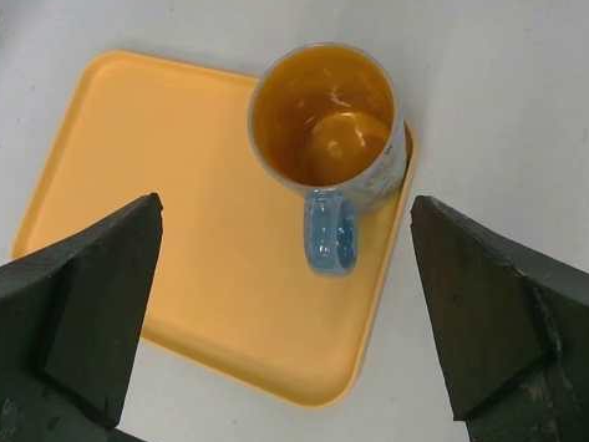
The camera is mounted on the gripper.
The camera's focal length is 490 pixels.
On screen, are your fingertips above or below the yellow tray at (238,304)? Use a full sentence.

In the photo, the fingertips are above the yellow tray at (238,304).

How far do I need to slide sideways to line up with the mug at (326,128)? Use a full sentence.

The lateral shift required before the jaws line up with the mug at (326,128) is 0.030 meters right.

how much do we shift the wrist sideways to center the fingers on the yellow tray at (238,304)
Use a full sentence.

In the left-right direction, the yellow tray is displaced from the claw by 0.037 meters left.

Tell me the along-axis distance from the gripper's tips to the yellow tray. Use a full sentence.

The along-axis distance from the fingertips to the yellow tray works out to 0.062 meters.

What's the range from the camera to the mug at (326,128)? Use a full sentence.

The camera sees the mug at (326,128) at a depth of 0.373 meters.

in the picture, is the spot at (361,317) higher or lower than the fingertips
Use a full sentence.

In the picture, the spot at (361,317) appears lower than the fingertips.

